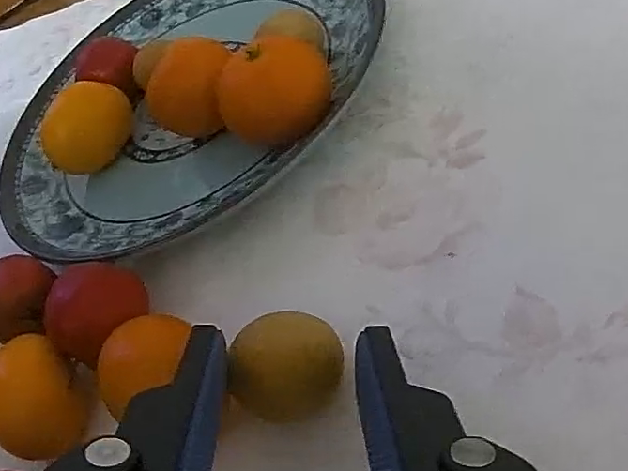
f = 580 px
Prompt: If a depth map placed the red apple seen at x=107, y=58 at the distance where the yellow-green fruit seen at x=284, y=355 really is, would the mapped distance for the red apple be too high or too low?
Response: too low

Prompt: To shrink the gap between the orange seen at x=274, y=92 and the red apple, which way in the picture should the orange seen at x=274, y=92 be slid, left or right?
Response: left

Prompt: Which way, left or right in the image, would the orange seen at x=274, y=92 be shoved if the yellow fruit seen at x=86, y=122 were pushed straight into it?
Response: right

Prompt: If the red apple and the yellow-green fruit seen at x=284, y=355 traded places in a tray, with the yellow-green fruit seen at x=284, y=355 moving to where the red apple is, which way in the image would the yellow-green fruit seen at x=284, y=355 move, left or right?
Response: left

Prompt: Would the yellow fruit seen at x=86, y=122 mostly fit inside a crop of the image's left half?
Response: yes

Prompt: Someone says the yellow-green fruit seen at x=284, y=355 is farther from the camera than the red apple. Are they right?
Response: no

